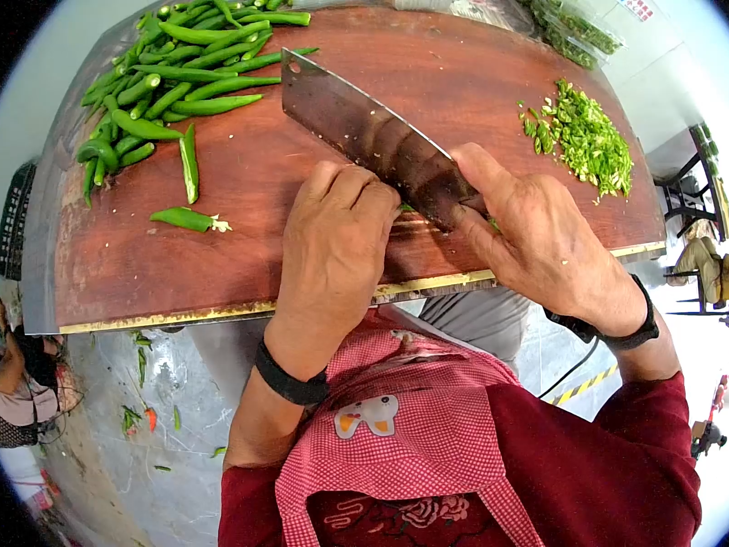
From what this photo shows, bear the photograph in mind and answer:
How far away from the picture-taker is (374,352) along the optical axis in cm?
34.9

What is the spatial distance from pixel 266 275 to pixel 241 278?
0.022m

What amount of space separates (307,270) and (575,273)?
15.8 cm

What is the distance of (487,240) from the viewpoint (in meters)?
0.154

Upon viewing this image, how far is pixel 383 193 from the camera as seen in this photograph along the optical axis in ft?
0.588

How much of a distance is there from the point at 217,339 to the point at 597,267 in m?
0.371

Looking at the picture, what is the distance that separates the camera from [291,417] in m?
0.217

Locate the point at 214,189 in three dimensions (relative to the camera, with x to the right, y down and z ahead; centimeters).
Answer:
(-13.9, -7.7, 22.5)

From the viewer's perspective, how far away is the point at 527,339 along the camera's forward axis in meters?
1.064

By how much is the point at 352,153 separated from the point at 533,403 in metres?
0.290

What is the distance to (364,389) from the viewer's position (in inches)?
12.28

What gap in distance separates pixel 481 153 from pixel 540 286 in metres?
0.080

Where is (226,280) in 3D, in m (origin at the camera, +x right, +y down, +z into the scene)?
(-0.119, 0.005, 0.221)

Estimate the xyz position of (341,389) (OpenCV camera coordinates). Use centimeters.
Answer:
(-3.0, 14.3, 32.6)

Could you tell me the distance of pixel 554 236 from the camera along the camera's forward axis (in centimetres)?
11.6

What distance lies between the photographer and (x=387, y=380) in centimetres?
31.5

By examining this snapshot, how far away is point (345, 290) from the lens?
17.5 centimetres
